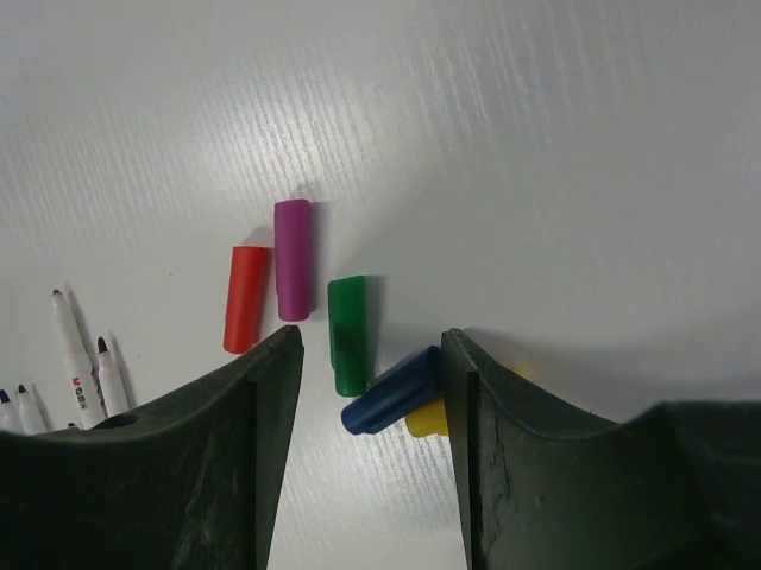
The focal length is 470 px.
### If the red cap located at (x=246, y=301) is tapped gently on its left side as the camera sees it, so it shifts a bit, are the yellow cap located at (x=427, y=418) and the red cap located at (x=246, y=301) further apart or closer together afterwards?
closer together

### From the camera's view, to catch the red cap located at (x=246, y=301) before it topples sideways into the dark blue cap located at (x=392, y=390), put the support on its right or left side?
right

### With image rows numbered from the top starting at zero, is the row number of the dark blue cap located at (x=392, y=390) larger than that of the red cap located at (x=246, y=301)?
yes

